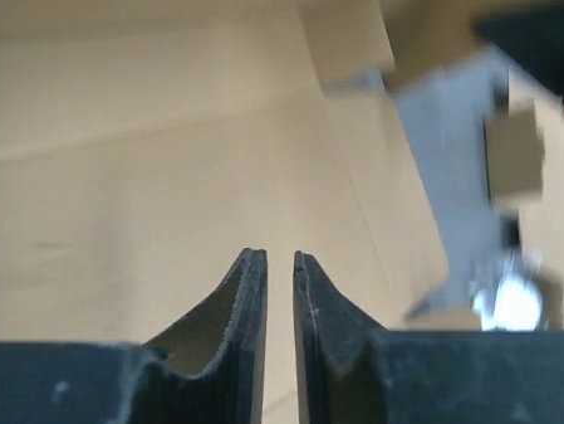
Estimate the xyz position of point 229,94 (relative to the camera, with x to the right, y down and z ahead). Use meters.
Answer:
(-0.035, -0.077, 0.324)

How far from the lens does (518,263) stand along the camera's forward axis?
45.3 centimetres

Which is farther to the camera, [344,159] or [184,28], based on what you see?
[344,159]

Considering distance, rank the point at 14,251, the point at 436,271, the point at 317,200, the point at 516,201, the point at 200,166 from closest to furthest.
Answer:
1. the point at 14,251
2. the point at 200,166
3. the point at 317,200
4. the point at 436,271
5. the point at 516,201

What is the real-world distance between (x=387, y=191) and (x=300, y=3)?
0.15 meters

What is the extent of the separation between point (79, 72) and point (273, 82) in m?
0.13

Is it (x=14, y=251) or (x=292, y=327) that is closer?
(x=14, y=251)

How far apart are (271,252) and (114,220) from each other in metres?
0.10

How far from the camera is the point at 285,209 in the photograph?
0.33 metres

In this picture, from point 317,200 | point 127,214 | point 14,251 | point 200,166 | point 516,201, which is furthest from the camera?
point 516,201

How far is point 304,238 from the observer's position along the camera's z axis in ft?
1.10

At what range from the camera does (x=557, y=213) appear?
1.672 feet

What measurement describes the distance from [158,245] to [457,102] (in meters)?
0.32

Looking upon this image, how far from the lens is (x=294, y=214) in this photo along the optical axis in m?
0.34

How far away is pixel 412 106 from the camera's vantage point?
1.382 ft

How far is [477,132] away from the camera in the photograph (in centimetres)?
46.5

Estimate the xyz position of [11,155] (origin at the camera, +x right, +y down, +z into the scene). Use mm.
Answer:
(-136, -29, 249)

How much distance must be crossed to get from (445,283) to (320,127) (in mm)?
165

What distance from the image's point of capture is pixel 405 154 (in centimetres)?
40.4

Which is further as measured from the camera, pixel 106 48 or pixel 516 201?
pixel 516 201

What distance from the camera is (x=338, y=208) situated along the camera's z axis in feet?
1.17

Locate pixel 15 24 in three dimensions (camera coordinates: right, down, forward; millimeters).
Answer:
(-138, -97, 253)

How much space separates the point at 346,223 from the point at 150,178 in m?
0.14
